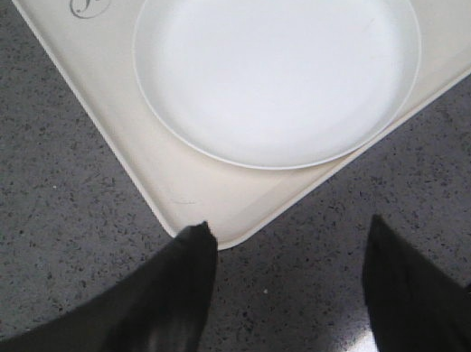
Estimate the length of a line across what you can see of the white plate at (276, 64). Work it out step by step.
True size ≈ 18.3 cm
Edges: (135, 64), (418, 64)
Size in pixels = 418 - 135 = 283 px
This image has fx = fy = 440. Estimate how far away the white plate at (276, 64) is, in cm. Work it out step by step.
Distance from the camera = focal length * true size / size in pixels = 440 * 18.3 / 283 = 28.5 cm
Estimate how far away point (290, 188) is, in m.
0.27
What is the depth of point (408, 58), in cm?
29.5
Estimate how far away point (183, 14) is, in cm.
31.8
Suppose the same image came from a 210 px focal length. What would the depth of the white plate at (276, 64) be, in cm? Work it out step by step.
Distance from the camera = focal length * true size / size in pixels = 210 * 18.3 / 283 = 13.6 cm
